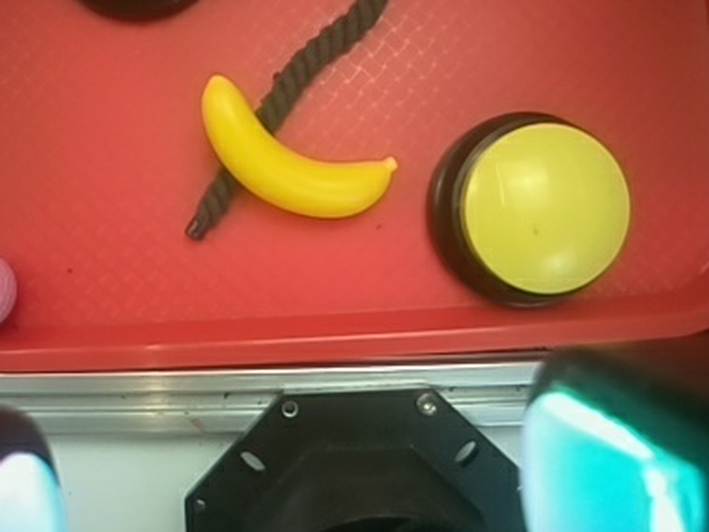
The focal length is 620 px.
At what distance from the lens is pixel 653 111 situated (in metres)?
0.29

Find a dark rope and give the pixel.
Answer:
[353,23]

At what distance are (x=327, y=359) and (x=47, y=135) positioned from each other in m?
0.16

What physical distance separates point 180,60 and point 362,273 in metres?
0.13

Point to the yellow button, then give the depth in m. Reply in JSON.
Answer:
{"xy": [538, 206], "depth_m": 0.255}

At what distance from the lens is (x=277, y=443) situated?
0.871 feet

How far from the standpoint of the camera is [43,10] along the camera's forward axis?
26.5 centimetres

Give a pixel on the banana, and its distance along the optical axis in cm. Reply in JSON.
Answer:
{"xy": [293, 165], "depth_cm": 25.6}

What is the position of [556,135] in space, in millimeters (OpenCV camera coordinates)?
(84, -54, 258)

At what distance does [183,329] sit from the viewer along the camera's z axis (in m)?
0.27

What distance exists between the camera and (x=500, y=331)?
28.1 centimetres

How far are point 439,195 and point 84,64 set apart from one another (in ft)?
0.57

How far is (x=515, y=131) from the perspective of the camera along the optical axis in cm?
25.9

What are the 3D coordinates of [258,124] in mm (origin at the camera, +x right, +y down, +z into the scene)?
(-40, -59, 253)

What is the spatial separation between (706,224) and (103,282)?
0.28m

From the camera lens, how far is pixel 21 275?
0.875 ft

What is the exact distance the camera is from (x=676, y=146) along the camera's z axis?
0.970 ft
